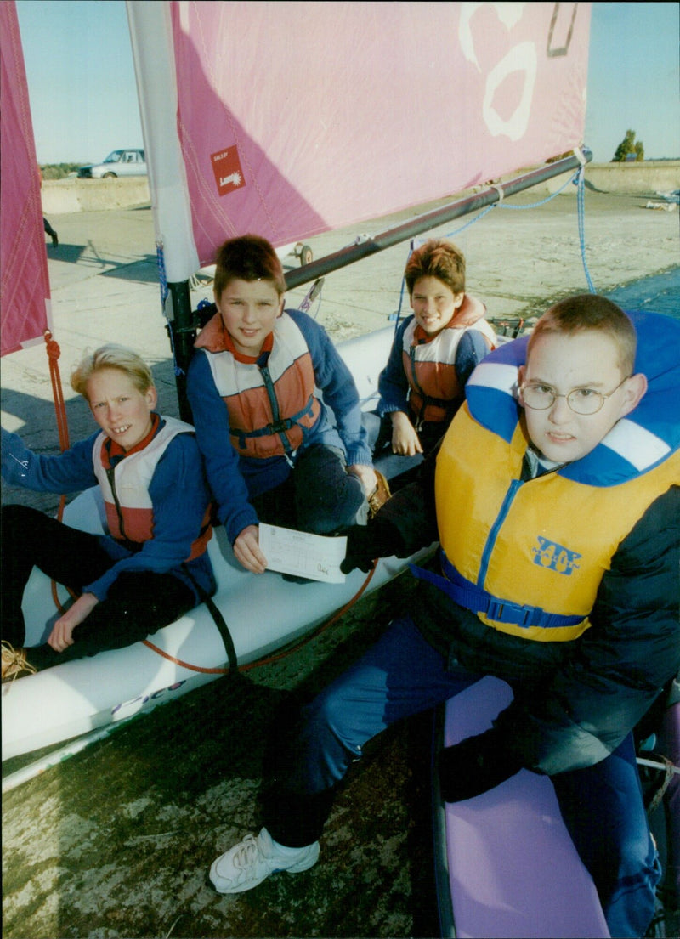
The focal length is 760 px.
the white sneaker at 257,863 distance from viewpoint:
4.6 feet
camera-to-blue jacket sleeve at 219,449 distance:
5.4 feet
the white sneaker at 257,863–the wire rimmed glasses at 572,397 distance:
3.3 feet
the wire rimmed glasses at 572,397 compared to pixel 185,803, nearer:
The wire rimmed glasses at 572,397
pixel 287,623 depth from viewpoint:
5.5 feet
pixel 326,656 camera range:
6.3 feet
